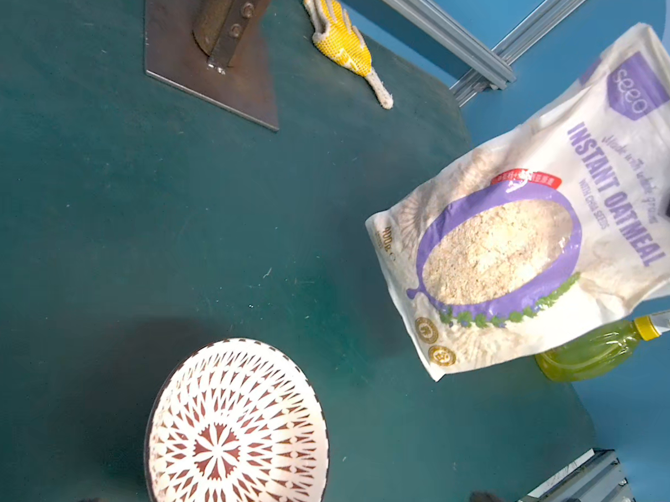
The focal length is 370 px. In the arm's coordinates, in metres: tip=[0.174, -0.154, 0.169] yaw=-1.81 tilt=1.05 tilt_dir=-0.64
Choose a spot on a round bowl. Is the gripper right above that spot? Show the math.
Round bowl: at (234, 454)
Spot straight below the gripper: (158, 492)
Error right in the picture ≈ 0.058 m
Error up in the picture ≈ 0.019 m
Picture right, in the arm's axes = (cos(yaw), sin(yaw)) = (cos(-1.81), sin(-1.81)) = (-0.237, -0.972)
Picture up, in the arm's axes = (-sin(yaw), cos(yaw)) = (0.972, -0.237)
Move = error right * picture right + error up * picture up = 0.058 * (-0.237, -0.972) + 0.019 * (0.972, -0.237) = (0.005, -0.061) m
New position = tip + move = (0.174, -0.154) + (0.005, -0.061) = (0.179, -0.215) m
Distance to move = sqrt(0.005^2 + (-0.061)^2) = 0.061 m
Lined up (within 0.02 m)? 0.061 >= 0.02, so no
